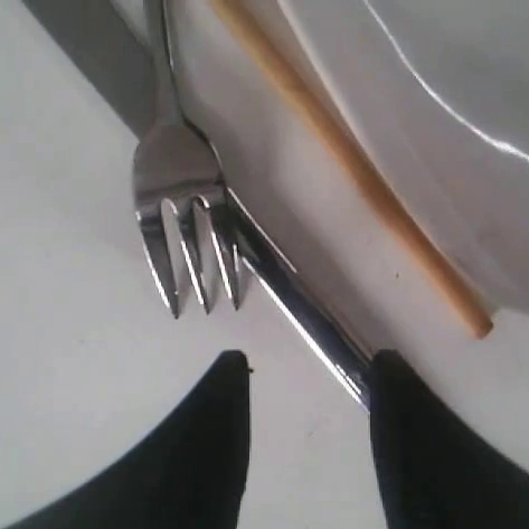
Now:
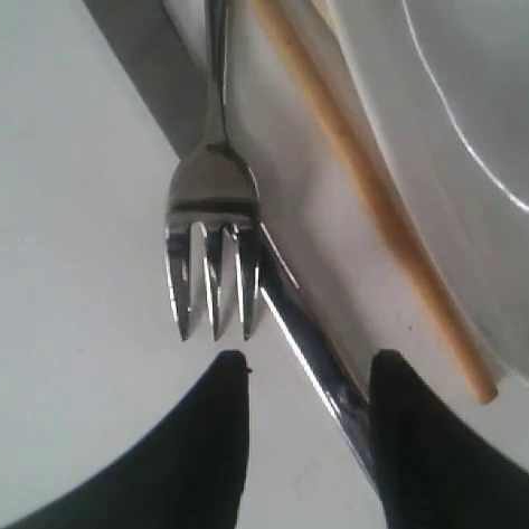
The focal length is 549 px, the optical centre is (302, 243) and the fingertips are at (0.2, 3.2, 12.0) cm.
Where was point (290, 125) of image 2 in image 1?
[243, 89]
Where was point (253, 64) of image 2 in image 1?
[197, 30]
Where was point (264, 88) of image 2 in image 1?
[213, 55]
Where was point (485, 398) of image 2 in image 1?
[481, 332]
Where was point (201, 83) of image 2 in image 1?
[148, 60]
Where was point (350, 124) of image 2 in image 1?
[305, 82]
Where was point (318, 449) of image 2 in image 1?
[326, 408]
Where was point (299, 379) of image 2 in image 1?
[296, 343]
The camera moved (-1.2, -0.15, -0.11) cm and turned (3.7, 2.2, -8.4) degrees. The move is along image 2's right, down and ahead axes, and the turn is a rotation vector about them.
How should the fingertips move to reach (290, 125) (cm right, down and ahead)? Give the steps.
Same point in image 1: (243, 89)
Lens distortion: small
Corrected for the turn = (243, 89) rotated by (-3.7, -2.2, 8.4) degrees = (243, 118)
Parallax in x = 243 − 290 = -47 px
Pixels from centre = 243 − 302 = -59 px
Depth = (focal length × move right − pixels from centre × move ahead) ÷ parallax = (549 × (-1.2) − (-59) × (-0.11)) ÷ (-47) = (-658.8 − 6.49) ÷ (-47) = -665.29 ÷ (-47) = 14.2 cm
Right of the camera = (x − centre x) × depth ÷ focal length = (290 − 302) × 14.2 ÷ 549 = -0.3 cm
Down from the camera = (y − centre y) × depth ÷ focal length = (125 − 243) × 14.2 ÷ 549 = -3.1 cm
From the fingertips = (right, down, depth) − fingertips = (-0.3, -3.1, 14.2) − (0.2, 3.2, 12.0) = (-0.5, -6.3, 2.2) cm
Would the fingertips close on that exact spot? no
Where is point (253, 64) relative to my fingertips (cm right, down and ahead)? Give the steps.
Same point in image 1: (197, 30)
Lens distortion: small
Corrected for the turn = (197, 30) rotated by (-3.7, -2.2, 8.4) degrees = (207, 54)
Parallax in x = 207 − 253 = -46 px
Pixels from centre = 207 − 302 = -95 px
Depth = (focal length × move right − pixels from centre × move ahead) ÷ parallax = (549 × (-1.2) − (-95) × (-0.11)) ÷ (-46) = (-658.8 − 10.45) ÷ (-46) = -669.25 ÷ (-46) = 14.5 cm
Right of the camera = (x − centre x) × depth ÷ focal length = (253 − 302) × 14.5 ÷ 549 = -1.3 cm
Down from the camera = (y − centre y) × depth ÷ focal length = (64 − 243) × 14.5 ÷ 549 = -4.7 cm
From the fingertips = (right, down, depth) − fingertips = (-1.3, -4.7, 14.5) − (0.2, 3.2, 12.0) = (-1.5, -7.9, 2.5) cm
Would the fingertips close on that exact spot? no
